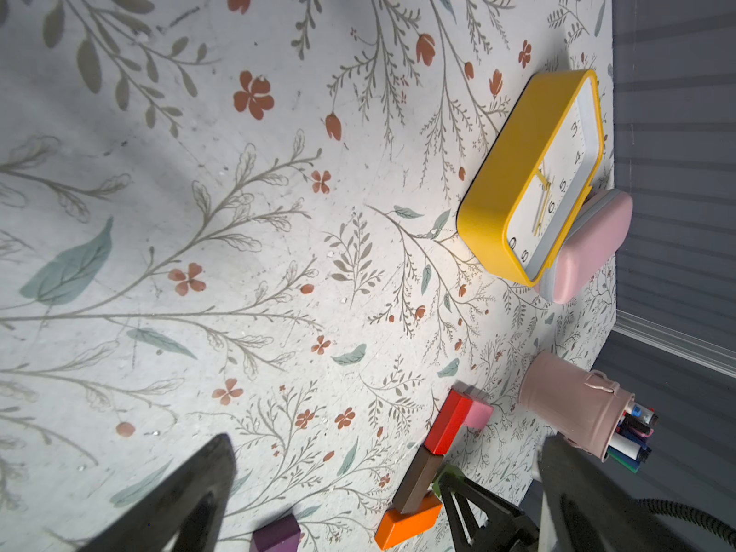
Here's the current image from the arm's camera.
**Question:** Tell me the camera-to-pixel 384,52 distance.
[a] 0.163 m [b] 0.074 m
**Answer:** [a] 0.163 m

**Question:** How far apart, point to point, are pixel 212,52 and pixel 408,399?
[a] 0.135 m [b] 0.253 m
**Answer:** [b] 0.253 m

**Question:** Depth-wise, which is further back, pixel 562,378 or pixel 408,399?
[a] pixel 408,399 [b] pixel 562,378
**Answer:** [b] pixel 562,378

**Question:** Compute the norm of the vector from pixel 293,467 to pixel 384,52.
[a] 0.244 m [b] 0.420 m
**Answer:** [a] 0.244 m

